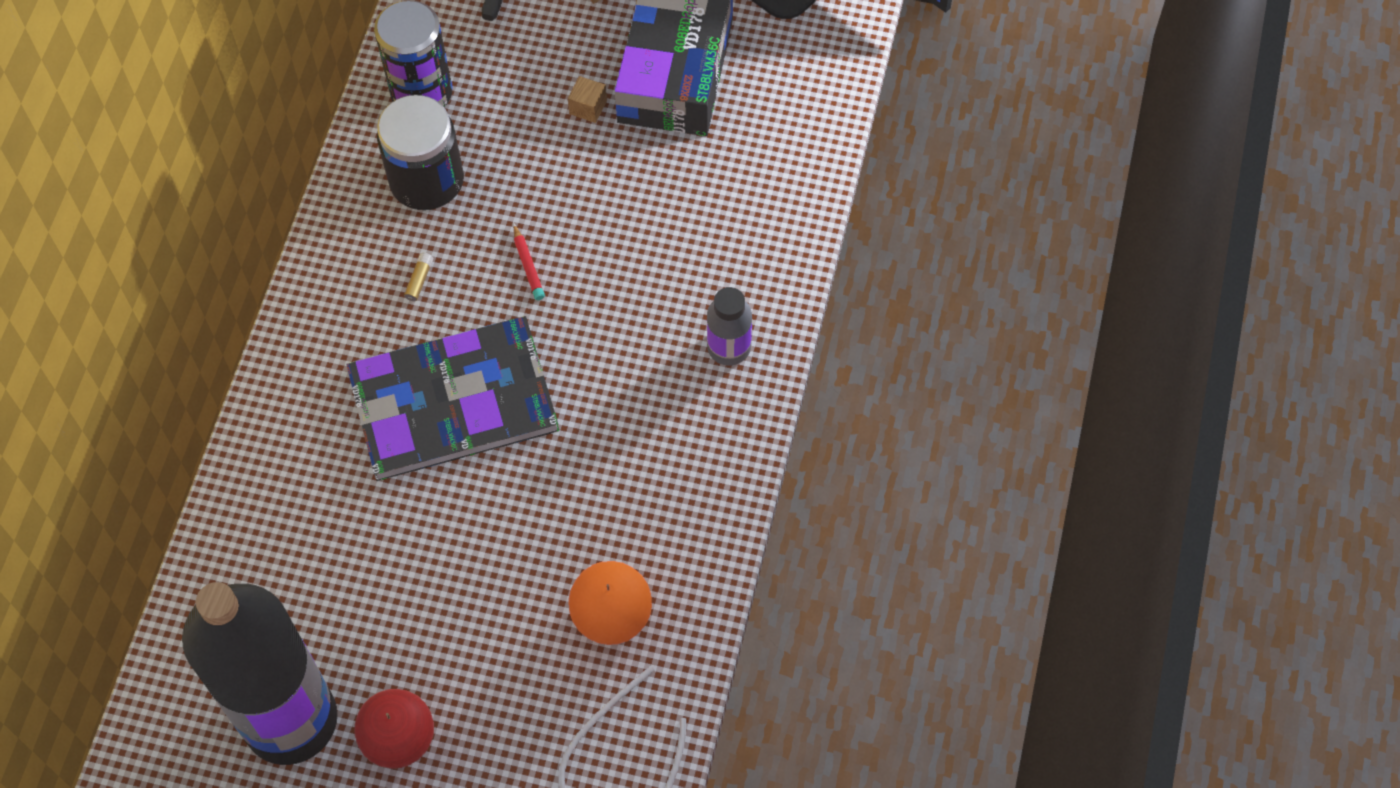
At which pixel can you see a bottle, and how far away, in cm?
(729, 327), 198.8 cm

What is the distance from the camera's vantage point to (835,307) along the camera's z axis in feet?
9.74

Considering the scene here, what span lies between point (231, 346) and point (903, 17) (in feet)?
4.15

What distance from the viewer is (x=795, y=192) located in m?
2.14

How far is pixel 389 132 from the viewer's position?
2050 millimetres

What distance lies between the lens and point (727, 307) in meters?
1.97

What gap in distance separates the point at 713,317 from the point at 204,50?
24.51 inches

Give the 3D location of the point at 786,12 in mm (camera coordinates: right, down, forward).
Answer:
(93, -411, 2226)

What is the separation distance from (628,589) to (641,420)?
0.21 m

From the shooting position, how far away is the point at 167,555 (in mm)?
1969

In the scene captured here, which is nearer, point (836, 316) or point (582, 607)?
point (582, 607)

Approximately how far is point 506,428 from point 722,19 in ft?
1.64

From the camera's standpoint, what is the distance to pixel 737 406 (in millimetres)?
2032

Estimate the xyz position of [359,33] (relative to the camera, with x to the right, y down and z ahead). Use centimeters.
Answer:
(-43.6, -46.1, 264.8)

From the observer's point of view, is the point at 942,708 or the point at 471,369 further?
the point at 942,708

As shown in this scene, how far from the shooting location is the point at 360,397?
2022mm

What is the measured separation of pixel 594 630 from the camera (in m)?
1.88

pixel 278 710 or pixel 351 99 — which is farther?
pixel 351 99
